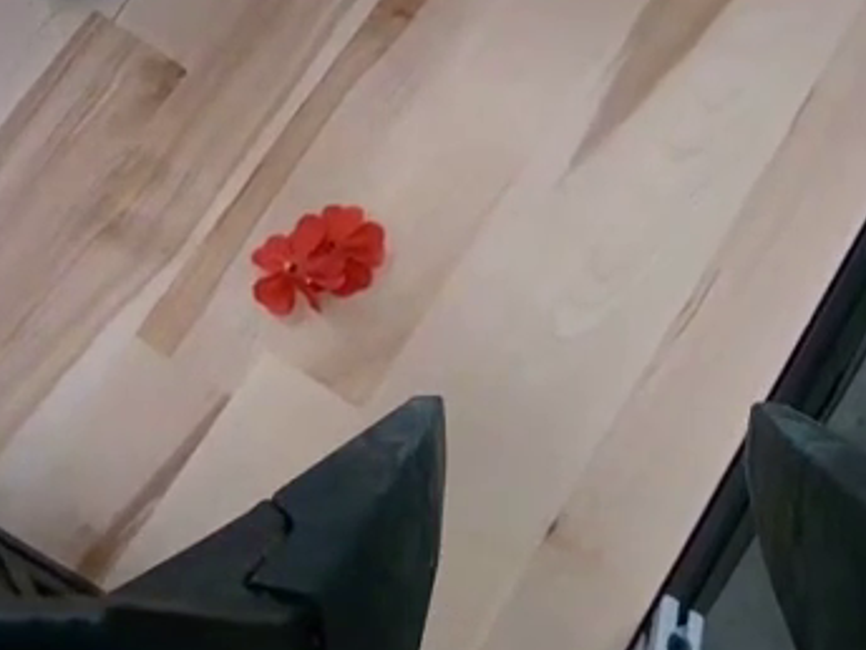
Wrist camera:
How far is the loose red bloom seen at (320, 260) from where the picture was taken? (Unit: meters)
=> The camera is 0.314 meters from the loose red bloom seen at (320, 260).
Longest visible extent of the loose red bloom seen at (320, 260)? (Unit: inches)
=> It's about 2.2 inches long.
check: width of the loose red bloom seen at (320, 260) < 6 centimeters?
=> Yes
